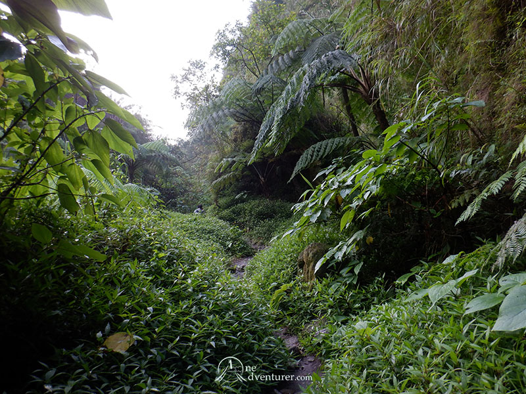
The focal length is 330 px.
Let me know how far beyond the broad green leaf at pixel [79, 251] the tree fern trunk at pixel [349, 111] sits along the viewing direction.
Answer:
approximately 3.12 m
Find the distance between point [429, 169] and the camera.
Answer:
approximately 2.27 m
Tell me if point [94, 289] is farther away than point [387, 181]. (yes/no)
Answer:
no
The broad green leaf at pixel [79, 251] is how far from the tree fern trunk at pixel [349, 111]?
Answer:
approximately 3.97 m
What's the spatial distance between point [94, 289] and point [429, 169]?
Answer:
approximately 2.33 m
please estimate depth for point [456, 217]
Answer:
approximately 2.25 m
